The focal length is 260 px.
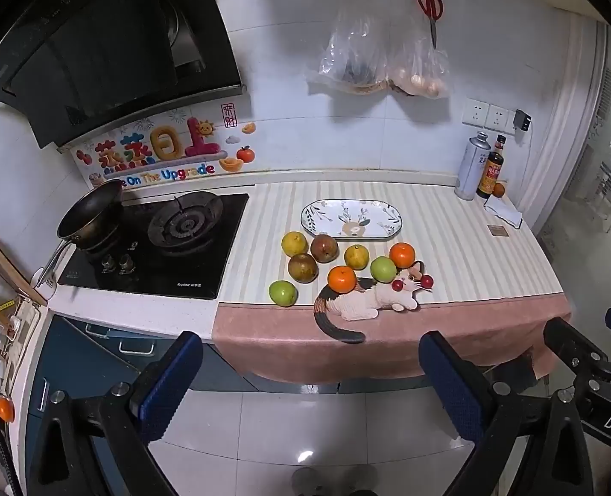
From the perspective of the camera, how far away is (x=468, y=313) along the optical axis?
513 mm

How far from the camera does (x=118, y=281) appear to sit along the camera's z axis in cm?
63.6

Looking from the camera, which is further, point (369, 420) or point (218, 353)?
point (369, 420)

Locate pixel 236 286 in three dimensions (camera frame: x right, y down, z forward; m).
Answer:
(-0.166, 0.091, 0.612)

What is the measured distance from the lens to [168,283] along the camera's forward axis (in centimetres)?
62.1

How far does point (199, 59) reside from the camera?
50.0cm

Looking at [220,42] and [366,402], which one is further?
[366,402]

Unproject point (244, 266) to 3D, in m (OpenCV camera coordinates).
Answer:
(-0.154, 0.046, 0.651)

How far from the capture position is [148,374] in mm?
74

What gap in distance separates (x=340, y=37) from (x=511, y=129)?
67.1 centimetres

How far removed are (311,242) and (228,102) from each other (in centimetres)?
49.5

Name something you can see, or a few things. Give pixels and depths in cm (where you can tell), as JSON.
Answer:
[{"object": "oval patterned plate", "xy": [351, 219], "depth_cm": 73.5}, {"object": "gas stove", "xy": [155, 243], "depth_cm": 65.9}, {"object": "pan", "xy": [91, 216]}]

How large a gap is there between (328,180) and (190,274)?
54.4 cm

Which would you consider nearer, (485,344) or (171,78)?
(171,78)

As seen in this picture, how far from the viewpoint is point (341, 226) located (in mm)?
720

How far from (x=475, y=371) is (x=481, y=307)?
0.584 metres

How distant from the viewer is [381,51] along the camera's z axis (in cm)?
49.7

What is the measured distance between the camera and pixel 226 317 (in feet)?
1.822
